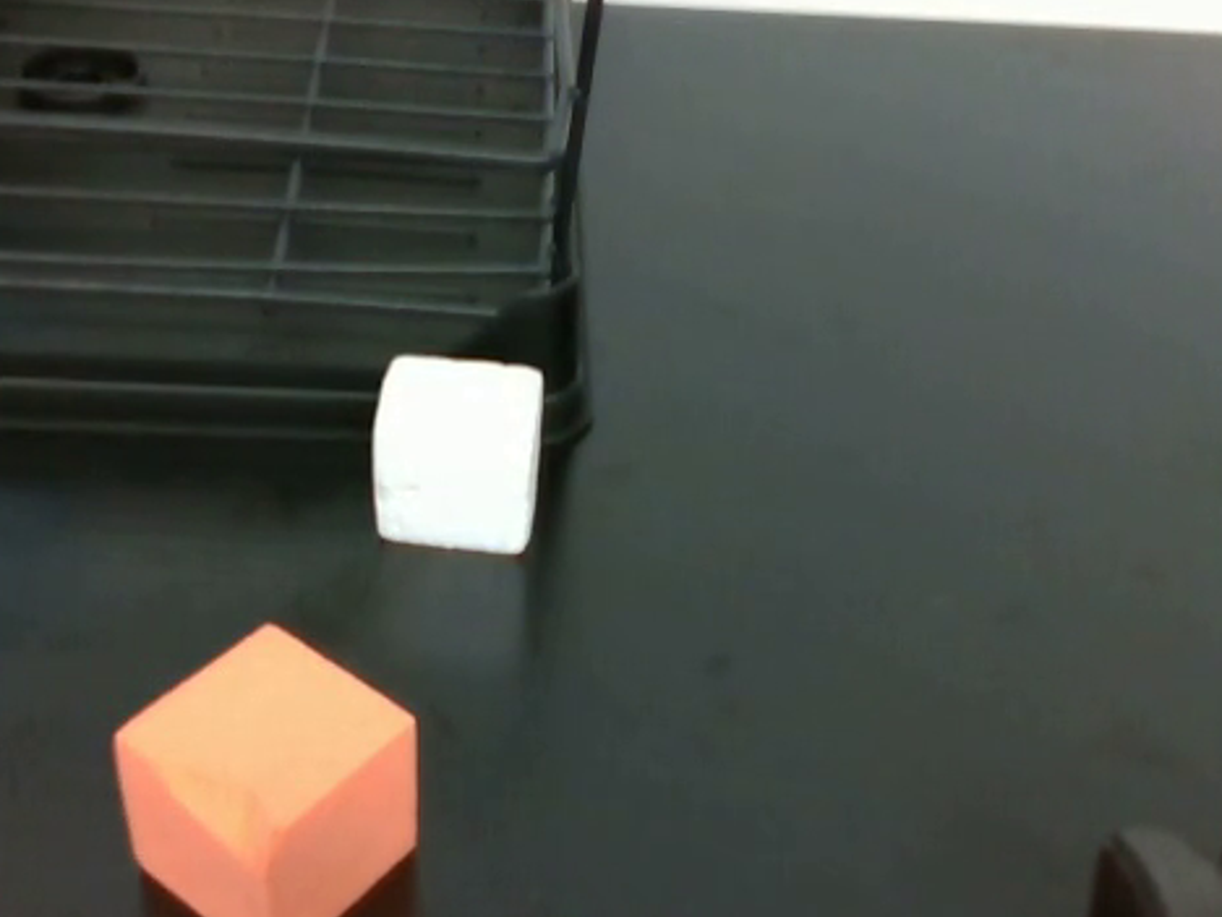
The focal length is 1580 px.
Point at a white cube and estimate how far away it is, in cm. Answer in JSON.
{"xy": [460, 455], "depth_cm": 38.1}
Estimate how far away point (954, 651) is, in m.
0.373
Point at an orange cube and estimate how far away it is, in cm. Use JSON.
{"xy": [267, 790], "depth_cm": 27.7}
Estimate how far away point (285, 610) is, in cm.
35.8
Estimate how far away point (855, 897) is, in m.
0.319
